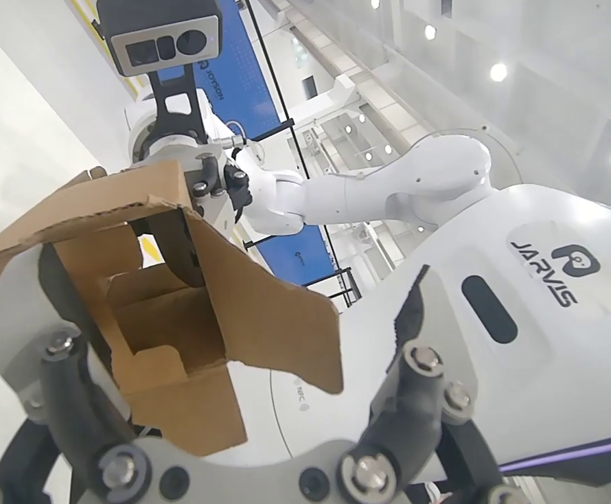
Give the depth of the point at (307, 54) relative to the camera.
5.73 m
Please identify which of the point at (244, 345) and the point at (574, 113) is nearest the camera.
the point at (244, 345)
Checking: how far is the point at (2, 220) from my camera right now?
0.32 m
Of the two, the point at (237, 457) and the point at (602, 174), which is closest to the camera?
the point at (237, 457)
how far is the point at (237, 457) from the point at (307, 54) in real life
6.48 m
